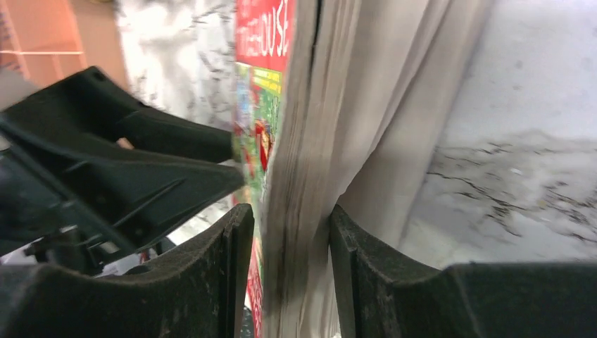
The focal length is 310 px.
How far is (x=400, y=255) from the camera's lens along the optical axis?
0.08m

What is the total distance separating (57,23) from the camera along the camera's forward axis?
1.175 ft

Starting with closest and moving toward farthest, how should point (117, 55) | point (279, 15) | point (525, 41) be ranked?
1. point (525, 41)
2. point (279, 15)
3. point (117, 55)

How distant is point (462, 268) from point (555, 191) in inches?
4.23

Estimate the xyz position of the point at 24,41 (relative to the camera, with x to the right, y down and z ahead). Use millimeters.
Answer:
(-311, -145, 341)

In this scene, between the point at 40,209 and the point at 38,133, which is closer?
the point at 38,133

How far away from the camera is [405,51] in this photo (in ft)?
0.39

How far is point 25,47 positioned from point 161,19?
7.72 inches

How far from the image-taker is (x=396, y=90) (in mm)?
130

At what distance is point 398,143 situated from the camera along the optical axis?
145 mm

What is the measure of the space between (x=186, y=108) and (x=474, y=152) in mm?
250

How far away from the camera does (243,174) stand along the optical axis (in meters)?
0.19

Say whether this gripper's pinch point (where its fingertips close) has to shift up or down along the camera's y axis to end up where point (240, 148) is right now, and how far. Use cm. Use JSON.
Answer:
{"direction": "up", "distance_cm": 3.3}

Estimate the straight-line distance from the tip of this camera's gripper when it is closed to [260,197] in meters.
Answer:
0.02

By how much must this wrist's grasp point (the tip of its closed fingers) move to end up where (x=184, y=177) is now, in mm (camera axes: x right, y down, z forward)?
(-62, -15, 29)

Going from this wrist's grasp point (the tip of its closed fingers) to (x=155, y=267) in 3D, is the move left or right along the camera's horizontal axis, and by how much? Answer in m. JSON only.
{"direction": "left", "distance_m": 0.030}

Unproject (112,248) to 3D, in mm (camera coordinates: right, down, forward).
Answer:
(-115, 48, 185)

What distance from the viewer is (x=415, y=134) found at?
0.14 metres

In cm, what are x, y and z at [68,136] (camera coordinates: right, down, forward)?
(-11.9, -1.8, 15.6)

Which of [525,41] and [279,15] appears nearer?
[525,41]

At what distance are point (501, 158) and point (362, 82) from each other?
0.204 ft

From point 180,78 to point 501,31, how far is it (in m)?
0.25

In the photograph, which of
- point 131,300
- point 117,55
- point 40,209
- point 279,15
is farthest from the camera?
point 117,55

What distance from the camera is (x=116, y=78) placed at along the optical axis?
0.36 m

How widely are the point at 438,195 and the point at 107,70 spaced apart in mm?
386

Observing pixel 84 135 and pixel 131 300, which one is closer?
pixel 131 300

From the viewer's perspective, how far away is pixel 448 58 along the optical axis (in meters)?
0.12
